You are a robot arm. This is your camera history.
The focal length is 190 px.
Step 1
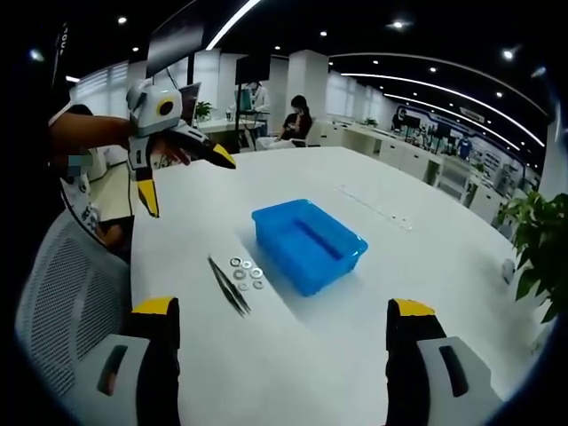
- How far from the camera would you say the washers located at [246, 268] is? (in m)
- roughly 0.28 m
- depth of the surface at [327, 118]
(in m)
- roughly 4.29 m
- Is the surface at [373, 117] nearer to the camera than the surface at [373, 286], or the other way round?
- the surface at [373, 286]
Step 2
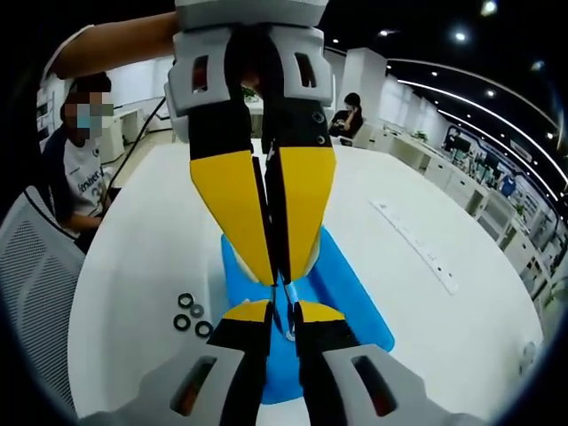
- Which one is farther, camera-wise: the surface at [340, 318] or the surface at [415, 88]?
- the surface at [415, 88]
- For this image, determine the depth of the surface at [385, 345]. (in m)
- roughly 0.11 m
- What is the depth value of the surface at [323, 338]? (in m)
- roughly 0.07 m
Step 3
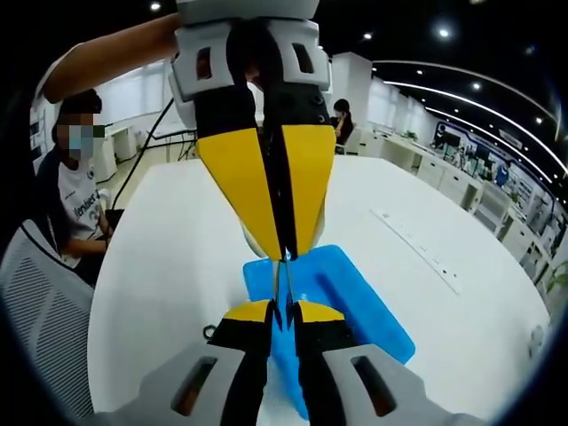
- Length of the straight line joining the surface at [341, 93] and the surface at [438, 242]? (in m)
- roughly 4.20 m
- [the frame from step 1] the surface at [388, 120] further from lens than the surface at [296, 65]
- yes
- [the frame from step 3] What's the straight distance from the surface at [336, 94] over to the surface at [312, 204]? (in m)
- roughly 4.52 m
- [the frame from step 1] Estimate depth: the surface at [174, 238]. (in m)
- roughly 0.32 m
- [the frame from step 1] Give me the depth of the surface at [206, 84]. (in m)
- roughly 3.11 m
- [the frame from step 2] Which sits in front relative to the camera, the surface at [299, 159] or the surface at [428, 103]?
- the surface at [299, 159]
